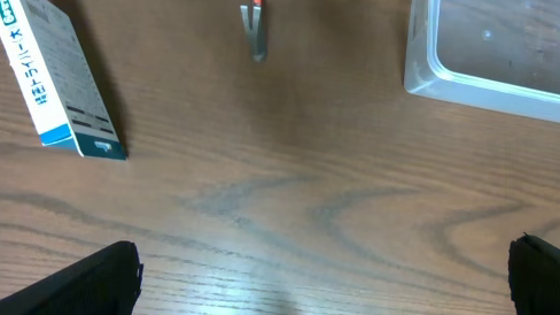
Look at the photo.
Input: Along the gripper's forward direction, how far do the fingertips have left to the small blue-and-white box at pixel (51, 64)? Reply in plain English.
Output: It's 18.9cm.
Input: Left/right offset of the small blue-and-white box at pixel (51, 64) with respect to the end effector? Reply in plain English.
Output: 20.1cm to the left, approximately.
